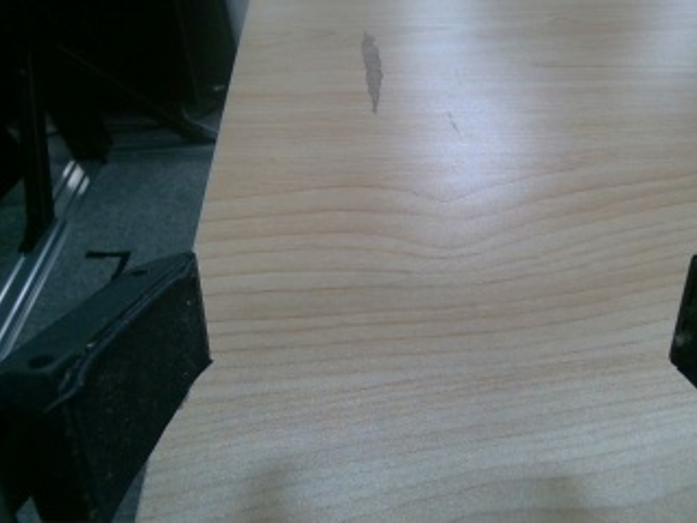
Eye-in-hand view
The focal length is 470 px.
Tell me which of point 506,62 and point 245,362 is more distant from the lens.
Answer: point 506,62
Tell me which of point 33,260 and point 271,258 is more distant from the lens.
Answer: point 33,260
Tell me which of point 160,110 and point 290,253 is more distant from the lens.
Answer: point 160,110
If I'm looking through this camera, how far away is point 253,288? In cm, please. Roughly is fine.
Answer: 20 centimeters
Checking: how far is point 506,62 from point 253,288? In cm, please. Roughly is fine.
Answer: 22 centimeters
